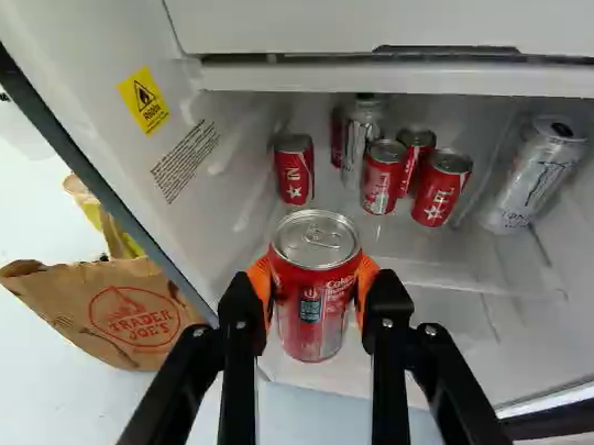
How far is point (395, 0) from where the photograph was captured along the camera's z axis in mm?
128

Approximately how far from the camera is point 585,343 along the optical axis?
0.26 meters

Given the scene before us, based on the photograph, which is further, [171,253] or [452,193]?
[452,193]

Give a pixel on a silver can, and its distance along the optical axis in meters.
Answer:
[361,140], 0.363 meters

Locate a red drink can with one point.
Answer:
(314, 315)

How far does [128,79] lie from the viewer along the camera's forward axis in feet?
0.49

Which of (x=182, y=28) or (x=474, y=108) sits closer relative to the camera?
(x=182, y=28)

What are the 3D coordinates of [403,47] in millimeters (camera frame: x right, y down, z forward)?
(63, -103, 149)

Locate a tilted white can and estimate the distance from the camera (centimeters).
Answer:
[535, 176], 28.5 centimeters

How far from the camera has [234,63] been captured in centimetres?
18.8

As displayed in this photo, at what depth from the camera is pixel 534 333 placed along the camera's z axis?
0.34 m

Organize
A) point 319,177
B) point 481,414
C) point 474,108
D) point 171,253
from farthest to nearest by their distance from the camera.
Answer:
point 319,177
point 474,108
point 171,253
point 481,414

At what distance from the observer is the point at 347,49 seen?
5.99 inches

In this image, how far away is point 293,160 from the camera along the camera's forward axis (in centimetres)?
36.8

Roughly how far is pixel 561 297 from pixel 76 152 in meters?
0.48

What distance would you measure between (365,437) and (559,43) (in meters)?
0.70

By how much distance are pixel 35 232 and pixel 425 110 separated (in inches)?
54.43

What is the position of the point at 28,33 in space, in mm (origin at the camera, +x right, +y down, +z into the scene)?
(-108, -76, 105)

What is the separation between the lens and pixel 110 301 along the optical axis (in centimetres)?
55.1

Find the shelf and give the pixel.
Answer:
(466,270)

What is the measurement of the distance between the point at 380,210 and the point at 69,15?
1.177 feet
